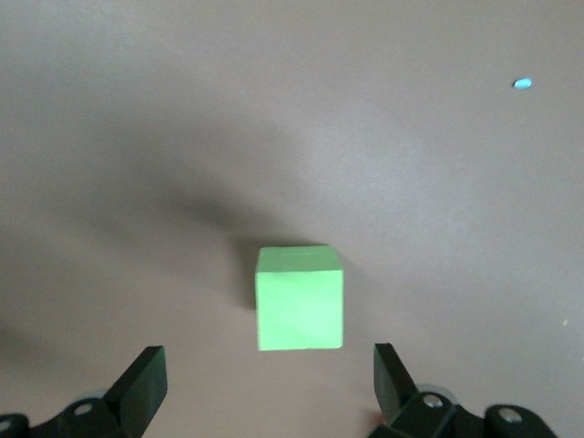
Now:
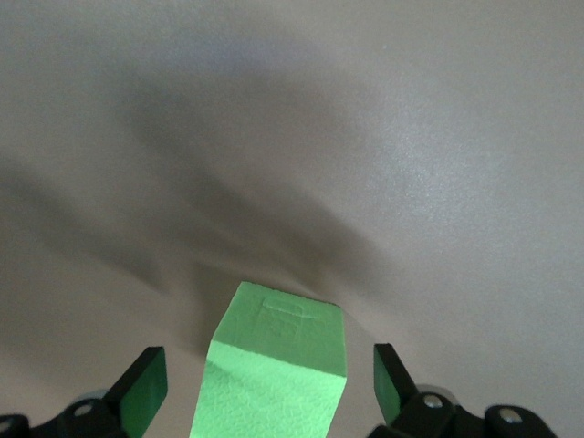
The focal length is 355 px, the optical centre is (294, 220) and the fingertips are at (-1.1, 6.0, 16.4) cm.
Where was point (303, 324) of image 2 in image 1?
[308, 256]
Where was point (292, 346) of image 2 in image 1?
[306, 267]
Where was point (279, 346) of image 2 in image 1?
[297, 266]
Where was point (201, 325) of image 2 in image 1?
[240, 280]
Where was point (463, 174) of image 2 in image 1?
[396, 159]
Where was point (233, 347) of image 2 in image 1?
[270, 272]
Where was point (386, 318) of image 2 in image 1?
[366, 249]
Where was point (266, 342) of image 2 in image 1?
[289, 267]
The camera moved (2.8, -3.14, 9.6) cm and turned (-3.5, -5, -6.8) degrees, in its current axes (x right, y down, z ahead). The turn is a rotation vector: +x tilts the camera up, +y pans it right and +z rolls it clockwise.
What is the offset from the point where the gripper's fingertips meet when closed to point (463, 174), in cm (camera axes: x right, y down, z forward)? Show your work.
In image 1: (396, 159)
Lens distortion: small
Without the rotation = (396, 159) rotated by (3.5, 5, 6.8) degrees = (440, 149)
Disparity in y = 149 - 174 = -25 px
Pixels from centre = 149 - 220 = -71 px
Depth = (focal length * move down - pixels from centre * move ahead) / disparity = (355 * (-3.14) - (-71) * 9.6) / (-25) = (-1114.7 - (-681.6)) / (-25) = -433.1 / (-25) = 17.3 cm
Right of the camera = (x - centre x) * depth / focal length = (463 - 294) * 17.3 / 355 = 8.2 cm
Down from the camera = (y - centre y) * depth / focal length = (174 - 220) * 17.3 / 355 = -2.2 cm
From the fingertips = (right, down, depth) - fingertips = (8.2, -2.2, 17.3) - (-1.1, 6.0, 16.4) = (9.3, -8.2, 0.9) cm
Between the fingers? no
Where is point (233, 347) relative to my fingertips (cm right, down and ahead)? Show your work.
In image 1: (270, 272)
Lens distortion: small
Without the rotation = (270, 272) rotated by (3.5, 5, 6.8) degrees = (296, 249)
Disparity in y = 249 - 347 = -98 px
Pixels from centre = 249 - 220 = 29 px
Depth = (focal length * move down - pixels from centre * move ahead) / disparity = (355 * (-3.14) - 29 * 9.6) / (-98) = (-1114.7 - 278.4) / (-98) = -1393.1 / (-98) = 14.2 cm
Right of the camera = (x - centre x) * depth / focal length = (233 - 294) * 14.2 / 355 = -2.4 cm
Down from the camera = (y - centre y) * depth / focal length = (347 - 220) * 14.2 / 355 = 5.1 cm
From the fingertips = (right, down, depth) - fingertips = (-2.4, 5.1, 14.2) - (-1.1, 6.0, 16.4) = (-1.3, -0.9, -2.2) cm
Between the fingers? maybe
